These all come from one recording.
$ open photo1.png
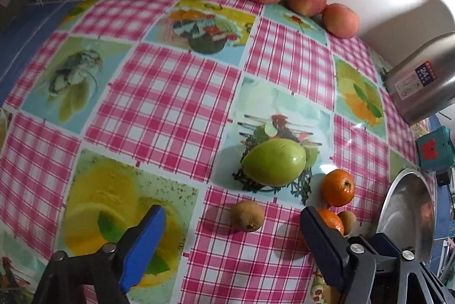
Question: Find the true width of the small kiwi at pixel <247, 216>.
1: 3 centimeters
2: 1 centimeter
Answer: 1

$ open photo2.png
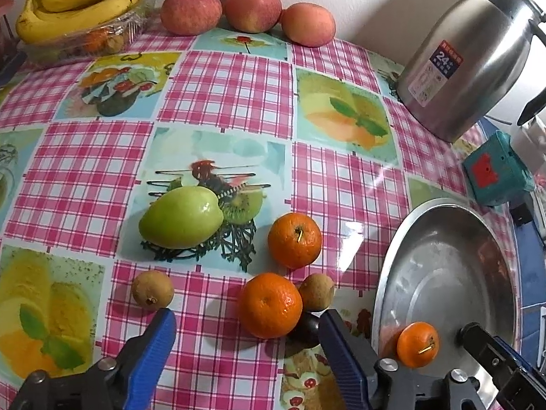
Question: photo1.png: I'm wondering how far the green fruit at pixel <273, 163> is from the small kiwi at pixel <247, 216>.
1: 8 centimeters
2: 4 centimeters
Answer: 2

